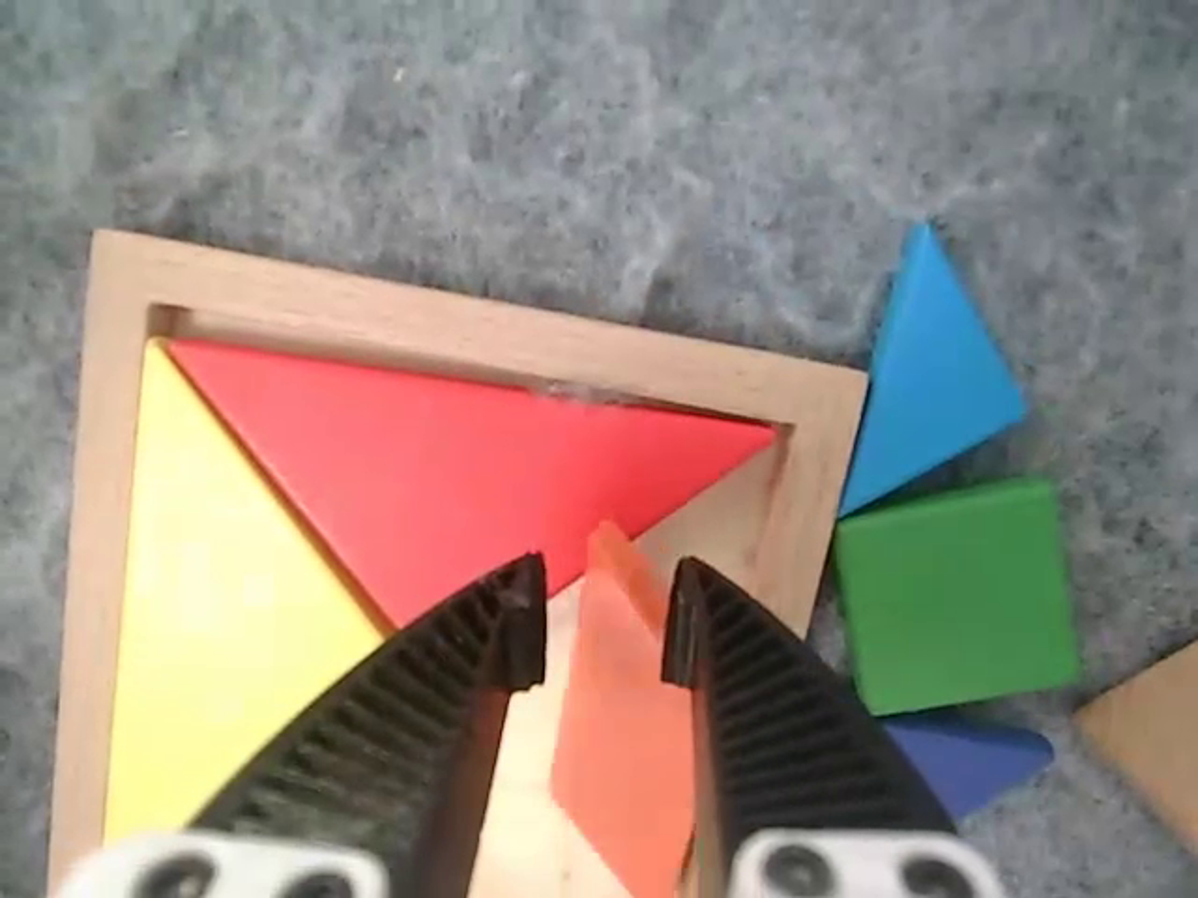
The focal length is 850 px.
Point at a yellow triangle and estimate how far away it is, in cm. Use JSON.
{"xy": [197, 618], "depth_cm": 14.2}
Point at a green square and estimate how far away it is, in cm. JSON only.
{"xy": [955, 590], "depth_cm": 14.3}
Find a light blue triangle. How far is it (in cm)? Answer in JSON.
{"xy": [927, 375], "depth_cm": 13.7}
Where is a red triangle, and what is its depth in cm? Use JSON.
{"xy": [450, 459], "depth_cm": 13.7}
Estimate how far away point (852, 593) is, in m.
0.145
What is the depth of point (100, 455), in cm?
13.8
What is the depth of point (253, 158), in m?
0.140
